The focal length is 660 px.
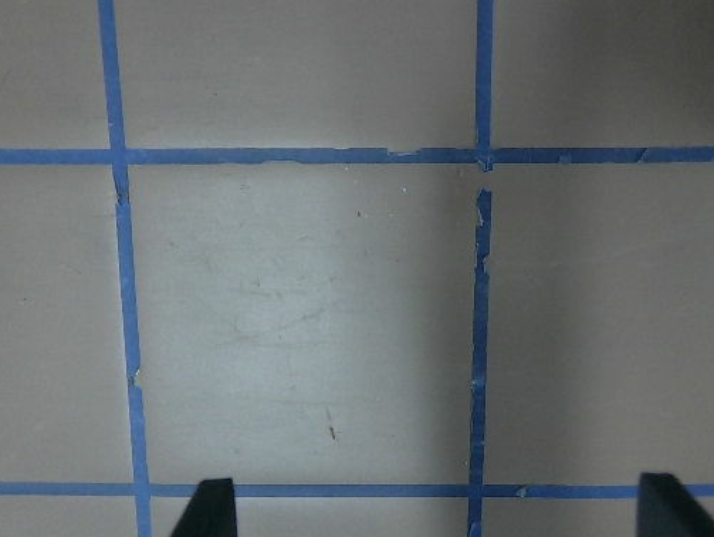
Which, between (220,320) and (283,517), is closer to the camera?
(220,320)

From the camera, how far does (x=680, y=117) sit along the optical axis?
0.414 metres

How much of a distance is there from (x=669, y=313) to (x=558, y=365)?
8.2cm

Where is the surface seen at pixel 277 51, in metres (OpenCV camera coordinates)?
(-0.050, -0.137, 0.416)

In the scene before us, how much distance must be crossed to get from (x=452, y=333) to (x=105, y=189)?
0.822ft

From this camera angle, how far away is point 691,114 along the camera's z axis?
0.413 meters

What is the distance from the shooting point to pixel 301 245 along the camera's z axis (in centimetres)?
44.2

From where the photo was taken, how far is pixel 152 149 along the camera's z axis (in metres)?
0.433

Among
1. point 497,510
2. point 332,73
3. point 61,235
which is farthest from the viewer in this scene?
point 497,510

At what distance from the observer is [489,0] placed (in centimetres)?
40.4

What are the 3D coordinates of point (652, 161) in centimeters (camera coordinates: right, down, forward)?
(19.2, -7.0, 42.0)

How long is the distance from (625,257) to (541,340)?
79 millimetres

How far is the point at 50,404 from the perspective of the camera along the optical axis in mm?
473

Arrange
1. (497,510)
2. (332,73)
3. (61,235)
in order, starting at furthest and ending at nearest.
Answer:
(497,510), (61,235), (332,73)

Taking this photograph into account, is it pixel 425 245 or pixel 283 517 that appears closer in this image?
pixel 425 245

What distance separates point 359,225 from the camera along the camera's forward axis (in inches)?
17.22

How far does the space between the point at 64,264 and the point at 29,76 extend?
124 millimetres

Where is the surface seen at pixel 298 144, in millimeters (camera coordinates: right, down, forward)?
(-38, -81, 428)

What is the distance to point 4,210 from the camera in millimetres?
446

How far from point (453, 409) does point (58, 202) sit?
302mm

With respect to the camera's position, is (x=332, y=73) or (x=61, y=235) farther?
(x=61, y=235)

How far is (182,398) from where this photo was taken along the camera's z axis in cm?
46.9

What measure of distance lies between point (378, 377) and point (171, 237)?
6.68 inches
